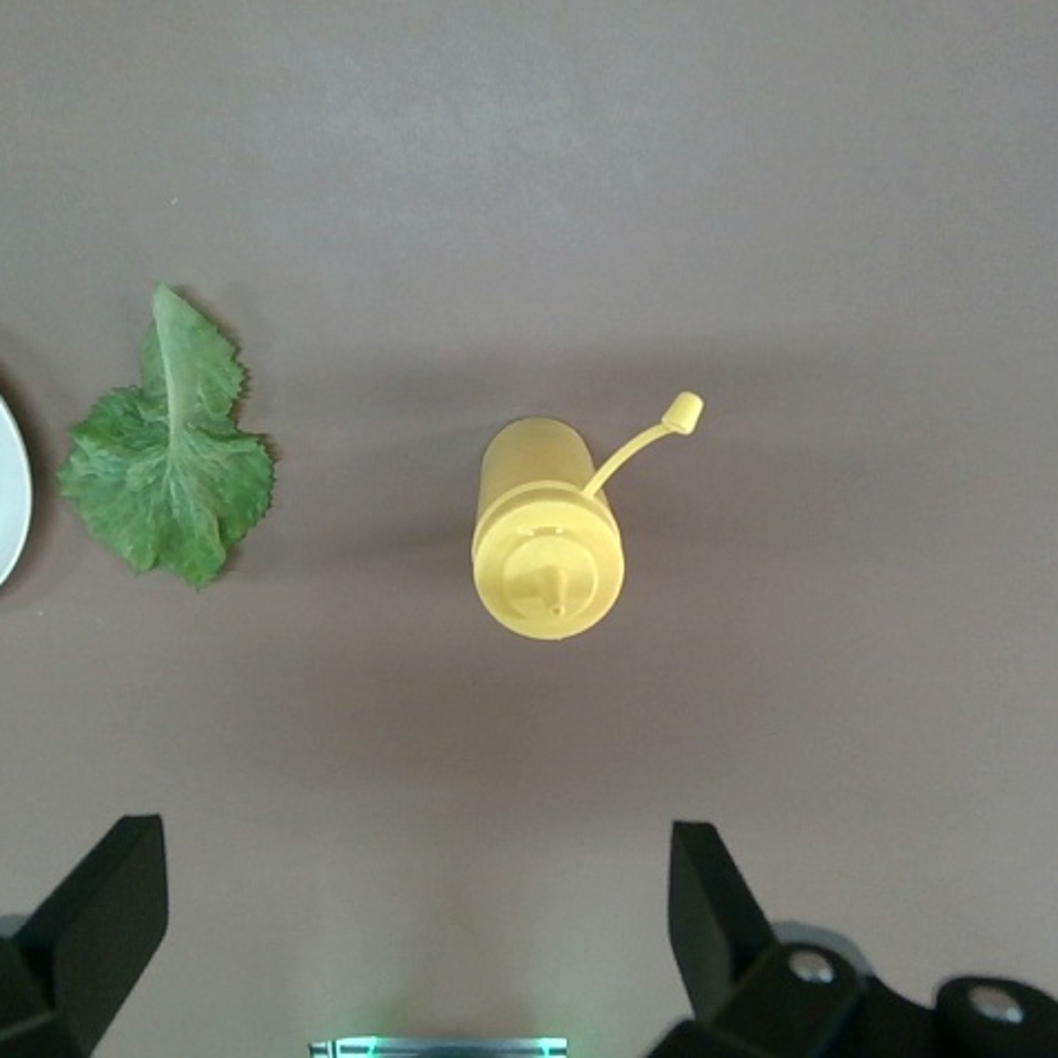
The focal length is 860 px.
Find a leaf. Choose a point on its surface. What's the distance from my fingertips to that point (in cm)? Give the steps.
Where the fingertips would meet: pixel (427, 842), depth: about 16.4 cm
Leaf: pixel (164, 481), depth: about 49.5 cm
Forward = object depth - fingertip depth = 49.5 - 16.4 = 33.1 cm
Right of the fingertips: about -17.4 cm
Down from the fingertips: about -8.8 cm
Distance = sqrt(forward^2 + right^2 + down^2) = sqrt(33.1^2 + (-17.4)^2 + (-8.8)^2) = 38.4 cm
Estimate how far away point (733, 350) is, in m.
0.48
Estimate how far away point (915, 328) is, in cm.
47.2
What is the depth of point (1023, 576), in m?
0.52
